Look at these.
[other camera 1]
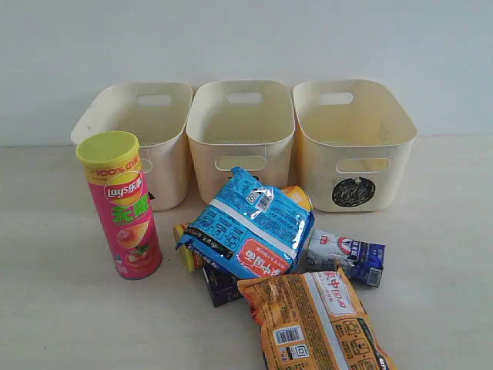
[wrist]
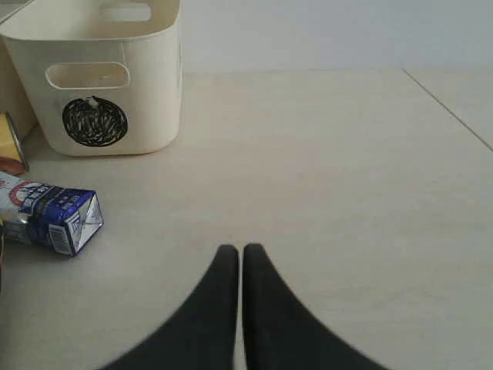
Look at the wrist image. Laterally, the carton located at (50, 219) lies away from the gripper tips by 156 millimetres to the left.
